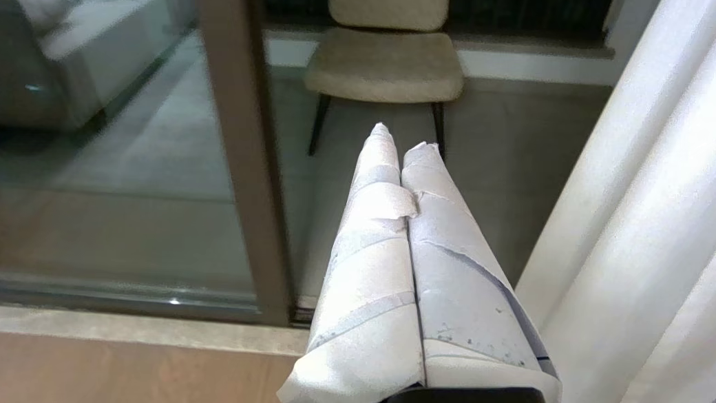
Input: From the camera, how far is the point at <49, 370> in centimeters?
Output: 120.5
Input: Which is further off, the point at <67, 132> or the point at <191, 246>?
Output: point at <191, 246>
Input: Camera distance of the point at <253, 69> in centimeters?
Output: 76.6
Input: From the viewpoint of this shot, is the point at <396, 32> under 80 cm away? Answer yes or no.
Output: no
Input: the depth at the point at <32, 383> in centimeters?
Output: 117.9
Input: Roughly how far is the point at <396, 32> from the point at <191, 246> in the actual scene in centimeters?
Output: 144.2
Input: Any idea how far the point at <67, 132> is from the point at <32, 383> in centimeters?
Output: 73.1
